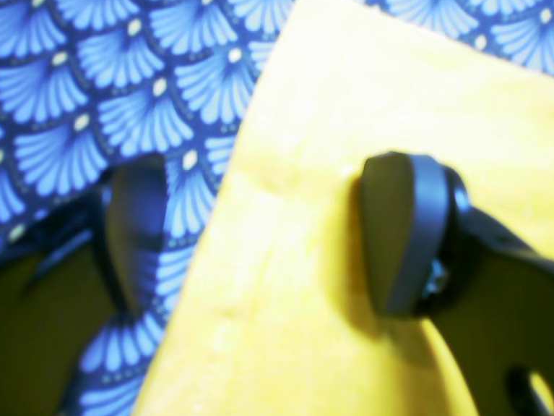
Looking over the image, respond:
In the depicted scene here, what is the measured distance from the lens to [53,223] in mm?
78

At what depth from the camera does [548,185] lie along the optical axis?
12.1 centimetres

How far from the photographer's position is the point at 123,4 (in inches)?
5.53

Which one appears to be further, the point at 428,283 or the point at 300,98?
the point at 300,98

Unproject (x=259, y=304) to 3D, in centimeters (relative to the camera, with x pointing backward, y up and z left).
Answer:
(-10.9, -2.7, 0.5)

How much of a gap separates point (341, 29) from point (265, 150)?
0.178 ft

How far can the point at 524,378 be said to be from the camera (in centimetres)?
7.0

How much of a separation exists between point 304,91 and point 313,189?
35 mm

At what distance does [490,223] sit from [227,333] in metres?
0.070

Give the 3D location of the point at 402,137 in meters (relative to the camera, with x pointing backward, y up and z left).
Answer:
(-0.125, 0.022, -0.040)

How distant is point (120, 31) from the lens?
137mm

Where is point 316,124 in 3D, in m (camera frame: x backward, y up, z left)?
(-0.125, 0.027, -0.012)

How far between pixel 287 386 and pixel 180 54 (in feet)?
0.363

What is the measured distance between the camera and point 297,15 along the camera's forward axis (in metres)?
0.140

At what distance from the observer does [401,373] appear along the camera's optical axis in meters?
0.105

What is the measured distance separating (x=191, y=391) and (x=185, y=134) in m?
0.075

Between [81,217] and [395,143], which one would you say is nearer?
[81,217]

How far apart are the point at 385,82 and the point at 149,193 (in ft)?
0.277

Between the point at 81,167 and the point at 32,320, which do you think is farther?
the point at 81,167

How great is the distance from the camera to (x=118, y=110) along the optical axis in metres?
0.128

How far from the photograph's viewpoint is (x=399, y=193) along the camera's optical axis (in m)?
0.086
